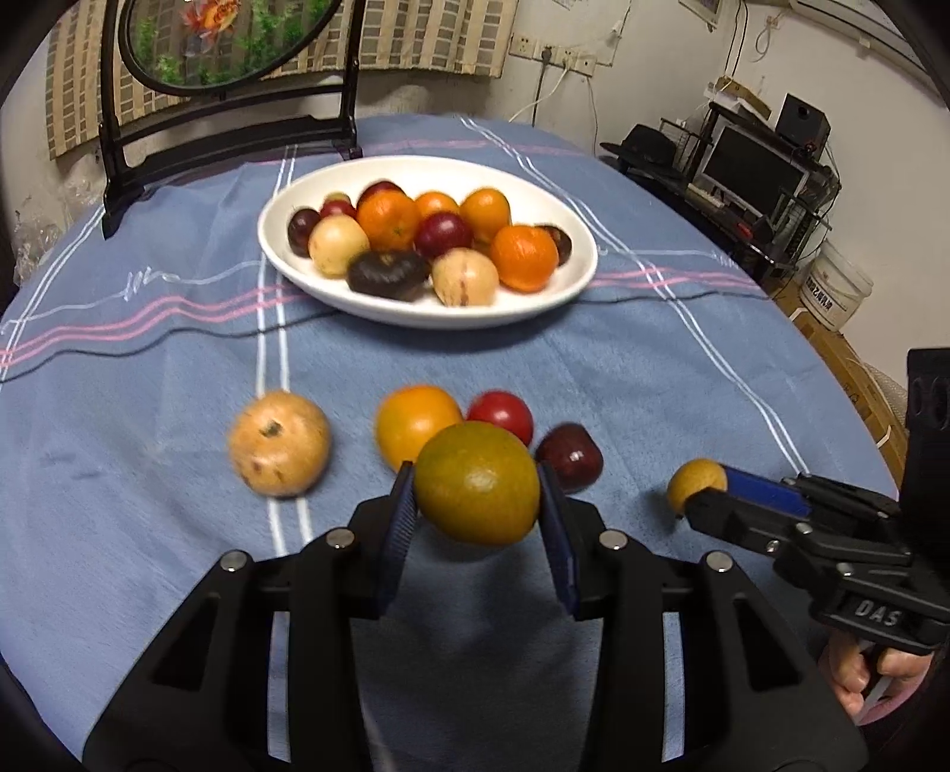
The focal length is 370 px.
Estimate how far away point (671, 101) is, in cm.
102.3
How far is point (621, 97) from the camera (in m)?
1.013
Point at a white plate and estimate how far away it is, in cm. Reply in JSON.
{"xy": [417, 175], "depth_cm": 32.0}
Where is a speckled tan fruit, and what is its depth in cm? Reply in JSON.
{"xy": [278, 440], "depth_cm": 12.5}
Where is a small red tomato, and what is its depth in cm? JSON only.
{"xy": [499, 408], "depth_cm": 15.4}
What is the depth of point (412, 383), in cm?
18.7
